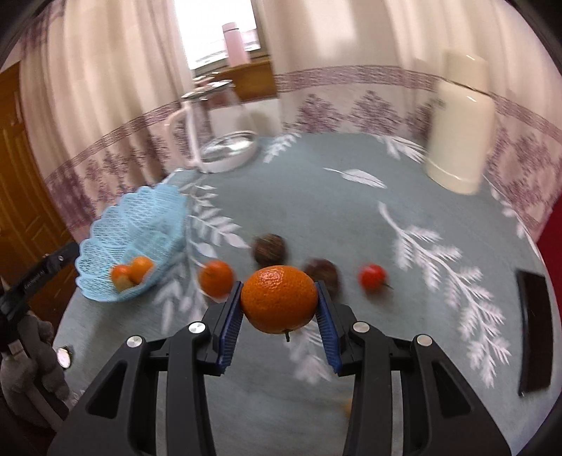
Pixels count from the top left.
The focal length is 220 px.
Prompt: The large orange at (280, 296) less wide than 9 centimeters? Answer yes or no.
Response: yes

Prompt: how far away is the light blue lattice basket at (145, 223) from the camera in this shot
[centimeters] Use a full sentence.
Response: The distance between the lens and the light blue lattice basket at (145, 223) is 33.1 centimeters.

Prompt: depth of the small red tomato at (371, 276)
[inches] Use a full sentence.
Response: From where the picture was taken, the small red tomato at (371, 276) is about 7.4 inches away.

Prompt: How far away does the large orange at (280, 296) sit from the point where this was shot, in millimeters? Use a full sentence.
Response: Measured from the camera, the large orange at (280, 296) is 97 millimeters away.

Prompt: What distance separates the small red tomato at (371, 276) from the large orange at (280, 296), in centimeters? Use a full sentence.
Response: The distance separating the small red tomato at (371, 276) and the large orange at (280, 296) is roughly 12.7 centimeters.

